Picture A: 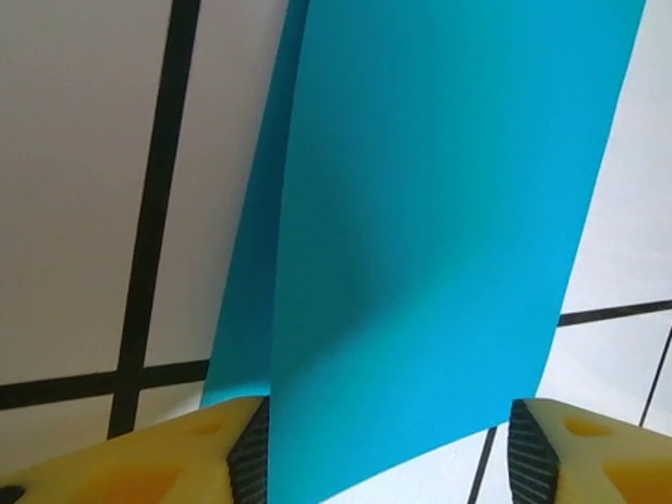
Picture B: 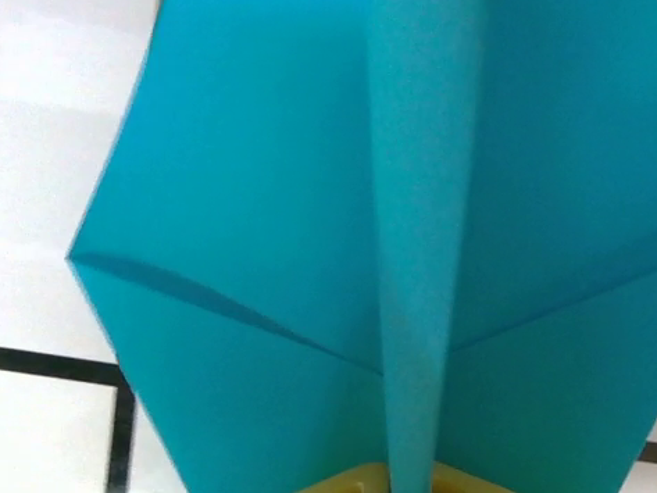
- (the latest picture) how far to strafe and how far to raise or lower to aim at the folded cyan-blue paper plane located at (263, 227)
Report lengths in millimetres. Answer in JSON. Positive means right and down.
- {"right_mm": -22, "down_mm": -41}
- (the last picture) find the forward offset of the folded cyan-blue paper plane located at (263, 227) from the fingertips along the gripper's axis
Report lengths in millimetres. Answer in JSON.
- {"answer_mm": 16}
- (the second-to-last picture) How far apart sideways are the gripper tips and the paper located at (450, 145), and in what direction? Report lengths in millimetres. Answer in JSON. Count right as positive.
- {"right_mm": 11}
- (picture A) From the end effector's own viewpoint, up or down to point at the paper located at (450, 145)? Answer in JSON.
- {"answer": "up"}
